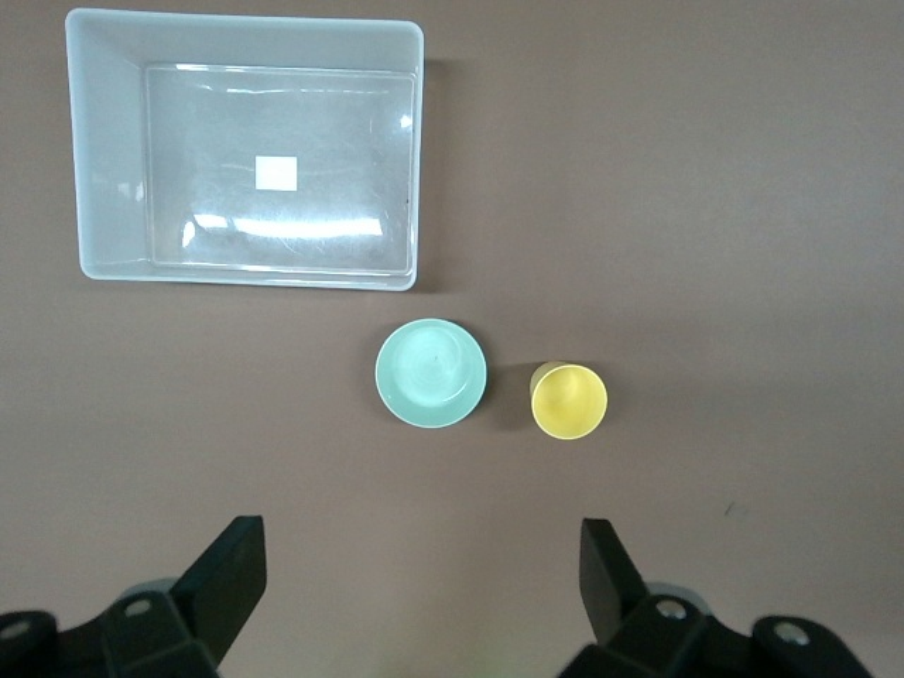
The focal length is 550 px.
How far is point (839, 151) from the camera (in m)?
0.60
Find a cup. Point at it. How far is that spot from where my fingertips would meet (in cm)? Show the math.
Where the fingertips would meet: pixel (422, 552), depth ≈ 16.4 cm
Cup: pixel (569, 399), depth ≈ 58.2 cm
Forward = object depth - fingertip depth = 58.2 - 16.4 = 41.8 cm
Right of the fingertips ≈ 13.1 cm
Down from the fingertips ≈ -0.5 cm
Total distance = √(forward² + right² + down²) = √(41.8² + 13.1² + (-0.5)²) = 43.8 cm
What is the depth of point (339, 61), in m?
0.56
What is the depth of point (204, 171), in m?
0.60
